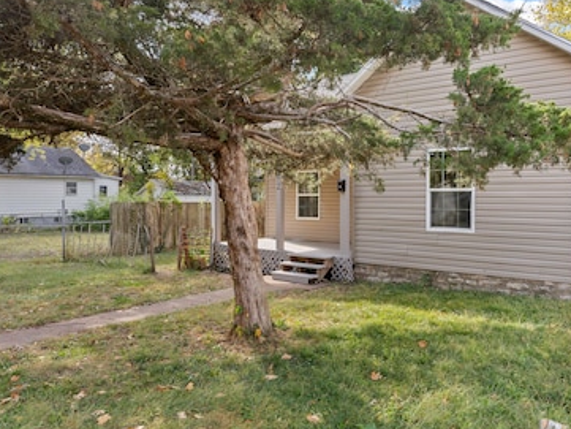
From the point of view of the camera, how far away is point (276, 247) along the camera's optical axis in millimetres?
11594

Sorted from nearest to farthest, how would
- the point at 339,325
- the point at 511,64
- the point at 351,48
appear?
the point at 351,48 < the point at 339,325 < the point at 511,64

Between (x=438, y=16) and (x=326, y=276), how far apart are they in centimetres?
724

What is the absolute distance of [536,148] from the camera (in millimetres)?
4077

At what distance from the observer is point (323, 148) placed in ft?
21.9

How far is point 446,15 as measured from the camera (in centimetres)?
362

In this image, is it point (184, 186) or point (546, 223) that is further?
point (184, 186)

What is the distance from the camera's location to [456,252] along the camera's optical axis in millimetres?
8601

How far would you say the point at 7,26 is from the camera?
4.71 m

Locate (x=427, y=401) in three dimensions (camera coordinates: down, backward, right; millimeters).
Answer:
(1572, -3971, 1217)

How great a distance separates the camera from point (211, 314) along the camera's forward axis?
24.3 feet

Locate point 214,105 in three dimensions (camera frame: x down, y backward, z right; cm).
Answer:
(-108, -472, -68)

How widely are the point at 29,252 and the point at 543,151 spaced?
594 inches

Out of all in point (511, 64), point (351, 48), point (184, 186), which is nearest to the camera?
point (351, 48)

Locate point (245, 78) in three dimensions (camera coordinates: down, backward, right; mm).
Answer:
(-1230, -4257, -339)

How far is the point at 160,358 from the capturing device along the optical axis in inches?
216

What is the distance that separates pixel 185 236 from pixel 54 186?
761 inches

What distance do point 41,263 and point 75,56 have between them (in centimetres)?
952

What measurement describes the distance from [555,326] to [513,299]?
61.4 inches

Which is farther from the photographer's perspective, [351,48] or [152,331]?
[152,331]

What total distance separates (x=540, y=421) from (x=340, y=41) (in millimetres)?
3282

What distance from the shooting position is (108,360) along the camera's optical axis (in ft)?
18.2

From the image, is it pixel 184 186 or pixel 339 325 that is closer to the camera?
pixel 339 325
